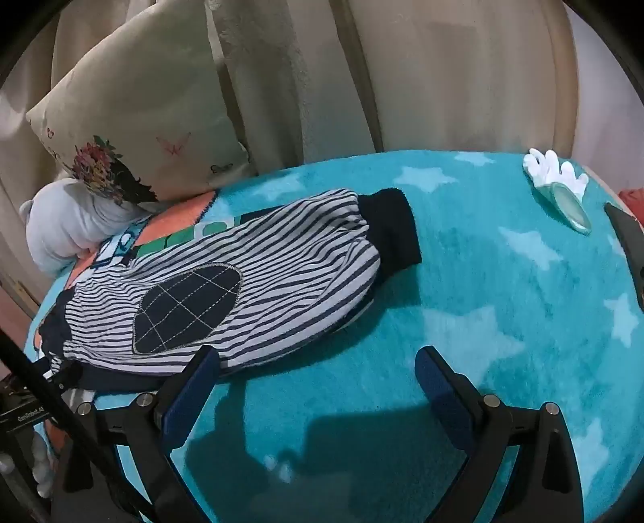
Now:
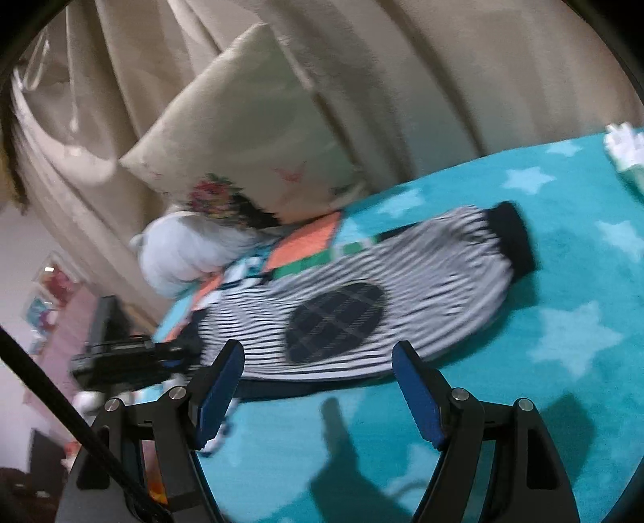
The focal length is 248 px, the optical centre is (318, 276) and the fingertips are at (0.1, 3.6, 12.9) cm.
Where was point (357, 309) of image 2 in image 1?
[212, 296]
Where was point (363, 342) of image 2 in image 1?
[210, 333]
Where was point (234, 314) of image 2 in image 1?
[96, 295]
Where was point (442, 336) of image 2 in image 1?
[292, 330]
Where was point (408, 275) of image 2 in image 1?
[266, 260]
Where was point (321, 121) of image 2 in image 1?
[220, 94]
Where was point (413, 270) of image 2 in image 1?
[273, 255]
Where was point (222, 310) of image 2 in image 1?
[87, 290]
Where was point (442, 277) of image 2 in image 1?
[302, 265]
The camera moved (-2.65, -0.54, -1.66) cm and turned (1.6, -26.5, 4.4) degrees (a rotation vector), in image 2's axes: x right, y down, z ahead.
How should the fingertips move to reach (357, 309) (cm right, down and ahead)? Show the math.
In image 1: (212, 296)
Lens distortion: too large to triangulate
Depth ≈ 19.6 cm
Right of the camera = (x - centre x) * depth / focal length = (357 - 318) * 19.6 / 248 = 3.1 cm
Down from the camera = (y - centre y) * depth / focal length = (309 - 276) * 19.6 / 248 = 2.6 cm
Offset = (right, down, depth) - fingertips = (3.1, 2.6, 19.6) - (0.1, 3.6, 12.9) = (3.0, -1.0, 6.7) cm
Would the fingertips close on that exact spot? no
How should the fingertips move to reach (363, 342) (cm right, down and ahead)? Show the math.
In image 1: (210, 333)
Lens distortion: too large to triangulate
Depth ≈ 16.3 cm
Right of the camera ≈ 3.1 cm
Down from the camera ≈ 4.5 cm
Offset = (right, down, depth) - fingertips = (3.1, 4.5, 16.3) - (0.1, 3.6, 12.9) = (3.0, 0.9, 3.4) cm
Would the fingertips close on that exact spot? no
